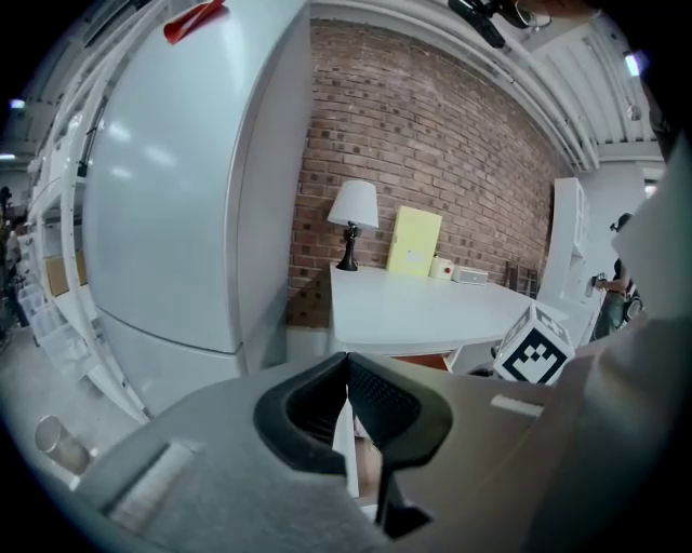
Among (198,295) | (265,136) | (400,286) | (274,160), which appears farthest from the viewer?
(400,286)

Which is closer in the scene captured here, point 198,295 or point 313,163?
point 198,295

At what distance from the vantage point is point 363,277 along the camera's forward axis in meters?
0.623

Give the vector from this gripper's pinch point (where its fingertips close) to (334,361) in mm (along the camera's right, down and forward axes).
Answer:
(-15, -1, -19)

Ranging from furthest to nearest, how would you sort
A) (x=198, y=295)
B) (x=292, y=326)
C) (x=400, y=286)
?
1. (x=292, y=326)
2. (x=400, y=286)
3. (x=198, y=295)

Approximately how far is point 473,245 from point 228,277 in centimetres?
122.1

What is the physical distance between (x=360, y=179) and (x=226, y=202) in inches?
27.76

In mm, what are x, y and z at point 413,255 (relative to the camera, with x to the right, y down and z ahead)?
(338, -96, 774)

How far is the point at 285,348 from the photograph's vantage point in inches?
33.83

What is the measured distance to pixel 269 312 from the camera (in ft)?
1.521

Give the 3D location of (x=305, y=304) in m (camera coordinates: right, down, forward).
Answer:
(-0.216, 0.158, 0.853)

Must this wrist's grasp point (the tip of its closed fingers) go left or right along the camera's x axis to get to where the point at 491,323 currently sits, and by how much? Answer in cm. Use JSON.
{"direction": "right", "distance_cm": 40.4}

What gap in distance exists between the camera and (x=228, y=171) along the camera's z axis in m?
0.156

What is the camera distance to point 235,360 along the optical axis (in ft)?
0.739

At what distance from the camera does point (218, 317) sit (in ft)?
0.664

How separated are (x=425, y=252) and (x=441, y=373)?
2.644 feet

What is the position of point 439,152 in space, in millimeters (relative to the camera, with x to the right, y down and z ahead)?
(530, -692, 719)

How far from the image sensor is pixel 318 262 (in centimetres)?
80.5

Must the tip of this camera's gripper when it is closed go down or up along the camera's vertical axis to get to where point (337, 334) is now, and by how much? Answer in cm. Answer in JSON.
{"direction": "down", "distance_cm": 4.3}

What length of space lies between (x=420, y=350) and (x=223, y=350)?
0.366 m

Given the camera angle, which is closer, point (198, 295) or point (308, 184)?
point (198, 295)

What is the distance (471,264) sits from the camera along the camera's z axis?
924 millimetres

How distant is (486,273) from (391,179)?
0.767 meters

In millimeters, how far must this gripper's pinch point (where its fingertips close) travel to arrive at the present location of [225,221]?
211

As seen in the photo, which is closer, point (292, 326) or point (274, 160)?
point (274, 160)

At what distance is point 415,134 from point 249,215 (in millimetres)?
963

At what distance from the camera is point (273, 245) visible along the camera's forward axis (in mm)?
426
